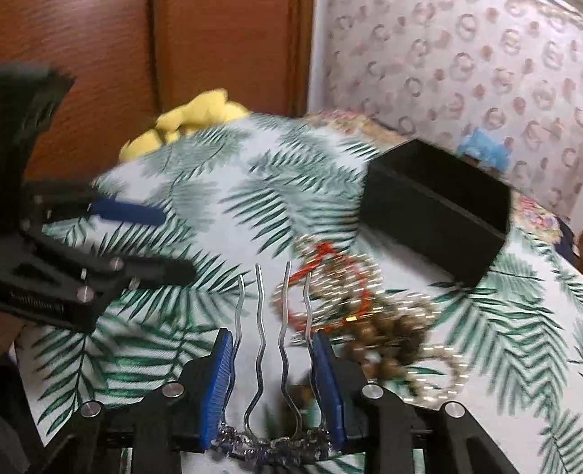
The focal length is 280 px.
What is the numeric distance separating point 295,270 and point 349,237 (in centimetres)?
6.1

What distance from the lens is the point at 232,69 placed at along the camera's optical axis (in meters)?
0.99

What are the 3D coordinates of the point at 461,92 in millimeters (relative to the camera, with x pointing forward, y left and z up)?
(1502, -1194, 1050)

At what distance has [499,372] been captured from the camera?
5.45 inches

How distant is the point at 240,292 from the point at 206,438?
0.428 ft

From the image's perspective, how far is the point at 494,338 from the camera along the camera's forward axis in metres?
0.16

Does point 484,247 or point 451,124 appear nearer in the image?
point 484,247

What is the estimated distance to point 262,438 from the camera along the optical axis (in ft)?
0.37

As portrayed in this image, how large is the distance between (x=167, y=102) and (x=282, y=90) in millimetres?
632

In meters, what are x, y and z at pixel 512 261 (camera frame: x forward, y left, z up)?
(0.227, -0.236, -0.017)

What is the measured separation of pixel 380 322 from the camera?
149mm

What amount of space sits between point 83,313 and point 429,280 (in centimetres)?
22.6

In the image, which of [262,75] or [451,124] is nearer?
[262,75]

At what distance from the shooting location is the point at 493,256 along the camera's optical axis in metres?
0.17

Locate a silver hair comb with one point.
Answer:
[272,448]

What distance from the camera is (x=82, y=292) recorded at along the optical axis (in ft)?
0.29

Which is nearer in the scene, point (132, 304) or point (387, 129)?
point (132, 304)

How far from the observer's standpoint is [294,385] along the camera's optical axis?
5.37 inches
